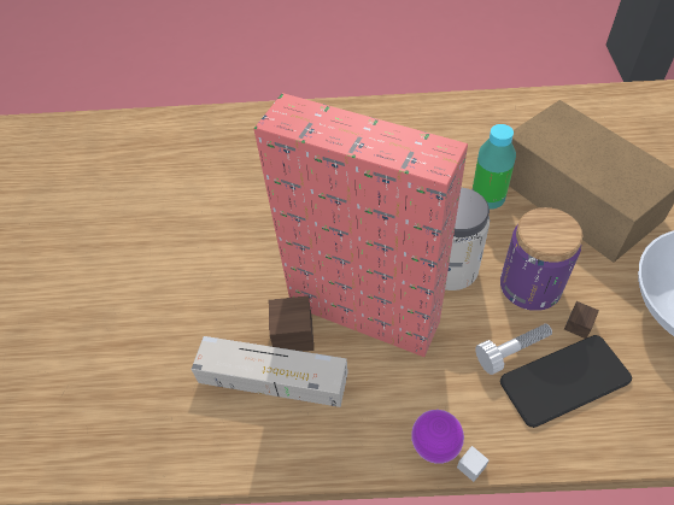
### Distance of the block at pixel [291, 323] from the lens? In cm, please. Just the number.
74.1

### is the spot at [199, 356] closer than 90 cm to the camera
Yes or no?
Yes.

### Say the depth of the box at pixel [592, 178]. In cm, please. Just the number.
80.6

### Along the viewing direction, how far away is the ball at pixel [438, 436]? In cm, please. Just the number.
64.3

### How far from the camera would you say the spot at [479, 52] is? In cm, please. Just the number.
264.1

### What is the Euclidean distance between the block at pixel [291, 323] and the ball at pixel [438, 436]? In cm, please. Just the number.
21.8

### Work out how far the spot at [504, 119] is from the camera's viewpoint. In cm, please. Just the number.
101.3

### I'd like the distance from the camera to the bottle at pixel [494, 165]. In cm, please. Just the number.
82.9

